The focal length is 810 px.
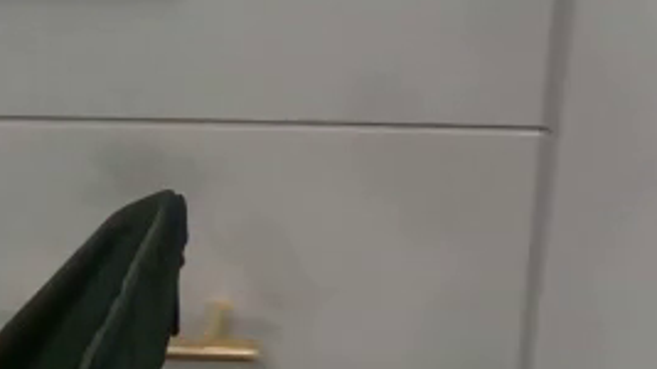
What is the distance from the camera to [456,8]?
28.7 centimetres

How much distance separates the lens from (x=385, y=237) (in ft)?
1.22

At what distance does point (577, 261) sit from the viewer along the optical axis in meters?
0.37

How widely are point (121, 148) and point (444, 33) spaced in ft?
0.48

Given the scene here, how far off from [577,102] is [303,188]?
0.400ft

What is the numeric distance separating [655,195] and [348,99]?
13.9 centimetres

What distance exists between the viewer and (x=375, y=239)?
37.3cm

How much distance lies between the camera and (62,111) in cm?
34.2

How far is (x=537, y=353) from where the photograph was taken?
421mm

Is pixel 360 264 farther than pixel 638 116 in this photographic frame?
Yes

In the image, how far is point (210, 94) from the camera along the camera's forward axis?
327 millimetres

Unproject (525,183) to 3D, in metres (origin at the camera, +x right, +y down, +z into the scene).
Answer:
(0.084, -0.001, 0.338)

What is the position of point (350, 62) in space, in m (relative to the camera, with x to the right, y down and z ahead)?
(0.009, -0.045, 0.308)

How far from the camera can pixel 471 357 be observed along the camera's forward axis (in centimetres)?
43.0

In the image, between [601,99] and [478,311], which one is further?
[478,311]

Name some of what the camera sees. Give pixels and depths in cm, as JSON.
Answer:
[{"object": "pale grey drawer fronts", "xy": [269, 220], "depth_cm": 37.2}]

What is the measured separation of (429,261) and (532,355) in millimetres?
94
